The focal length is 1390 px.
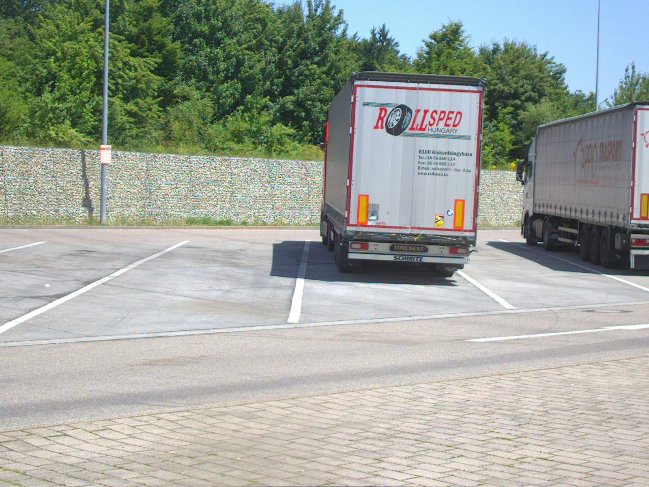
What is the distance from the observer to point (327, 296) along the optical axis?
2319 cm

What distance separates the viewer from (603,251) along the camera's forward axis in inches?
1446

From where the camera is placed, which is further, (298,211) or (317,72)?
(317,72)

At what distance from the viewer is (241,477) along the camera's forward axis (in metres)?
7.26

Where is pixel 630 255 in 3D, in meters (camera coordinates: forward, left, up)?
(34.16, -7.52, -0.30)

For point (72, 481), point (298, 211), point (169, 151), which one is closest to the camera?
point (72, 481)

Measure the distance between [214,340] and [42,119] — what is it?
3499 cm

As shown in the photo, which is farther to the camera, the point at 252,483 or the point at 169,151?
the point at 169,151

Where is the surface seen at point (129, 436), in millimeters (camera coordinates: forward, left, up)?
(8373, 1173, -1151)

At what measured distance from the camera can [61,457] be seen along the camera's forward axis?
25.3 feet

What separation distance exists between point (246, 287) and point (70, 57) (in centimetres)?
3044

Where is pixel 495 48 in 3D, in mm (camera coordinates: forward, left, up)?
(73584, -9062, 10253)

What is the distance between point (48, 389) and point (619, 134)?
2540 centimetres

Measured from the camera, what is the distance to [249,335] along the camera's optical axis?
1709 cm

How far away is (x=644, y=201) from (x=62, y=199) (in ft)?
74.0

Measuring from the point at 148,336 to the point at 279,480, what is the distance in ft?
32.2

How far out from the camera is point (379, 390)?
1044cm

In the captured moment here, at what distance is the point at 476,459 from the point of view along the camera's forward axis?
26.0 feet

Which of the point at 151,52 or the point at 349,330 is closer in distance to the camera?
the point at 349,330

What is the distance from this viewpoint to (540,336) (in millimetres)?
17242

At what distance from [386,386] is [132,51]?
42.1 meters

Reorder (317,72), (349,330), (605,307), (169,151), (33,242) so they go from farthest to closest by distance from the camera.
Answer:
(317,72)
(169,151)
(33,242)
(605,307)
(349,330)

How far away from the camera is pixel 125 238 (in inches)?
1555
